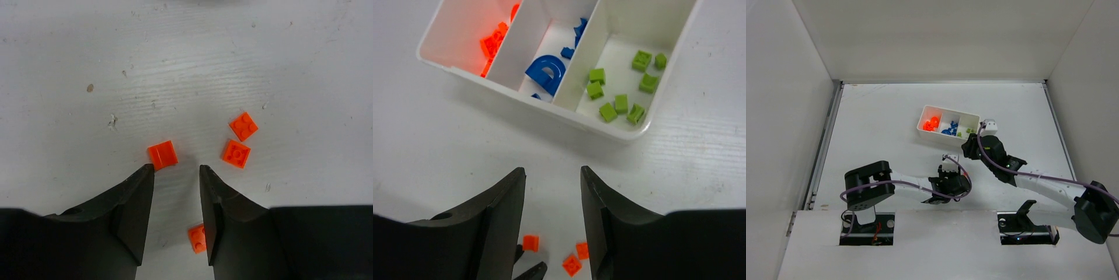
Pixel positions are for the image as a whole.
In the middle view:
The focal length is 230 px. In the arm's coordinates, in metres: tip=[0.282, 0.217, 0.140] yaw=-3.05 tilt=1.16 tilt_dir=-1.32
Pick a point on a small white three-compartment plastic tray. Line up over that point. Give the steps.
Small white three-compartment plastic tray: at (566, 113)
Going straight down, the gripper lands at: (592, 184)
Error right in the picture ≈ 0.003 m
Error up in the picture ≈ 0.047 m
Picture right, in the arm's axes = (cos(yaw), sin(yaw)) = (cos(-3.05), sin(-3.05)) = (-0.996, -0.091)
Picture up, in the arm's axes = (-sin(yaw), cos(yaw)) = (0.091, -0.996)
Move = error right × picture right + error up × picture up = 0.003 × (-0.996, -0.091) + 0.047 × (0.091, -0.996) = (0.001, -0.047) m
New position = tip + move = (0.282, 0.217) + (0.001, -0.047) = (0.283, 0.170) m
Length of the move = √(0.001² + (-0.047)²) = 0.047 m
Already lined up (within 0.02 m)? 0.047 ≥ 0.02, so no
